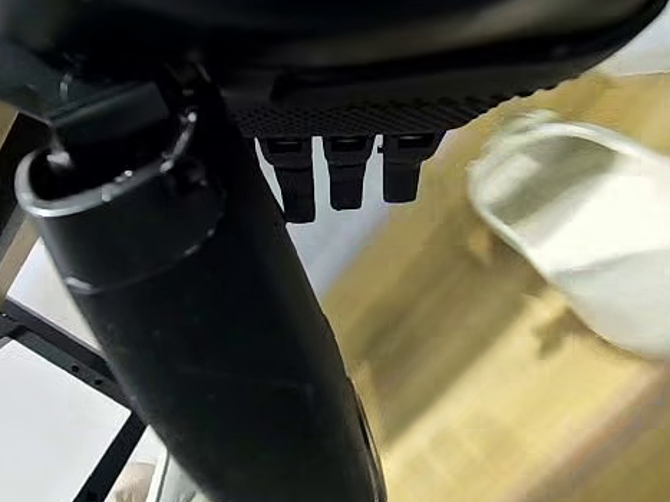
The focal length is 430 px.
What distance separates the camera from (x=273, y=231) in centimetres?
6.7

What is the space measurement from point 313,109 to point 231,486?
0.067m

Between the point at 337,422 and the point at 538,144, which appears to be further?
the point at 538,144

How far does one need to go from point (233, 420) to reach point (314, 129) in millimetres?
54

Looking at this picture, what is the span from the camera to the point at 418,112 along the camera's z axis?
7.5 cm

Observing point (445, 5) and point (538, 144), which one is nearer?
point (445, 5)

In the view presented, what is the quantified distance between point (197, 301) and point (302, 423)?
0.106ft

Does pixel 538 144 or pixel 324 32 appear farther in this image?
pixel 538 144

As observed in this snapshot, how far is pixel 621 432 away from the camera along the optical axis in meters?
0.195

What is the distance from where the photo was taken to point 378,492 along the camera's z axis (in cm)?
10.3

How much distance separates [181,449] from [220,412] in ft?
0.034

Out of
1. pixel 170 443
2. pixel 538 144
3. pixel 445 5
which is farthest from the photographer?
pixel 538 144

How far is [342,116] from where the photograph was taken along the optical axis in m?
0.076

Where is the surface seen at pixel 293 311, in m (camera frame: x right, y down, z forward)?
(-0.007, 0.010, 0.072)

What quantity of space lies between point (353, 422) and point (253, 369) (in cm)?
3.0

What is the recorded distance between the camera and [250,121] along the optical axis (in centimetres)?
7.4

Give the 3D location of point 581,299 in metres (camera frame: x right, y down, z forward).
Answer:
(0.113, 0.022, 0.213)

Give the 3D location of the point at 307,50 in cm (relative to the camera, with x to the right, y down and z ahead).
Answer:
(-0.3, -2.5, 5.3)

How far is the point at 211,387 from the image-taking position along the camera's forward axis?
0.066m

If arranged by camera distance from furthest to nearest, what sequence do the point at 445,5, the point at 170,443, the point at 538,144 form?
the point at 538,144 > the point at 170,443 > the point at 445,5

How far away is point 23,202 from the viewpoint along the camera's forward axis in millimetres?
51

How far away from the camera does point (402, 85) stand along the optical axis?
63 millimetres

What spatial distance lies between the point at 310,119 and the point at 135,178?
0.035 metres
